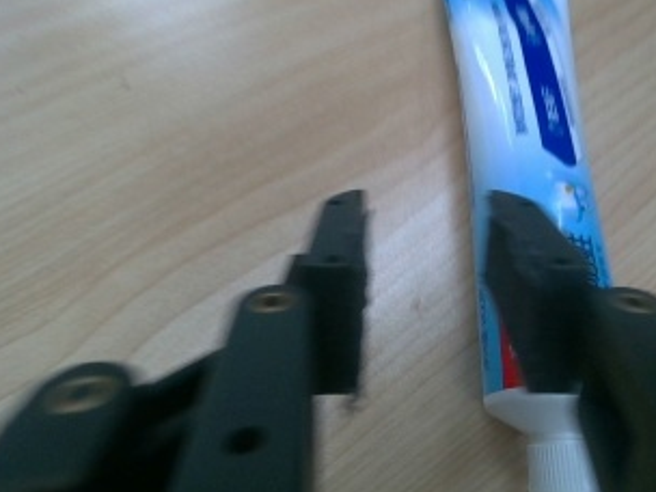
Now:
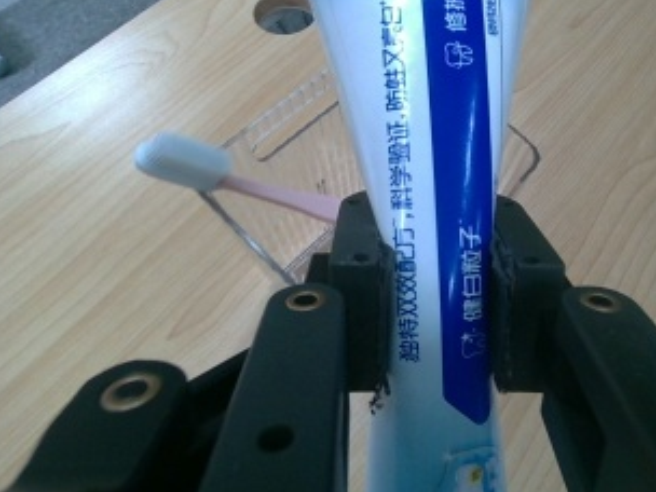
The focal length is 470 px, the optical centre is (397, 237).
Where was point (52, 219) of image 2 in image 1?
out of view
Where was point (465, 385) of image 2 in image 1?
moved
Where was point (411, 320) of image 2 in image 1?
moved
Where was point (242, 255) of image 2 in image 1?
out of view
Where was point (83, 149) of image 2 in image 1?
out of view
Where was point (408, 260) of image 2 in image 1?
moved
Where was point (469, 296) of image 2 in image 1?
moved
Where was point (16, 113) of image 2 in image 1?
out of view
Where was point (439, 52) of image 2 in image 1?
moved
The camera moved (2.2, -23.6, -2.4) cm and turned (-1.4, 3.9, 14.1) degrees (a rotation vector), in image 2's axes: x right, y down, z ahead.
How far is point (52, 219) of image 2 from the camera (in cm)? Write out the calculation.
In image 1: out of view, so can't triangulate
Estimated depth ≈ 28.6 cm
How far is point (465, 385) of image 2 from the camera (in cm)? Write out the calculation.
In image 1: it moved, so can't triangulate
Estimated depth ≈ 8.6 cm
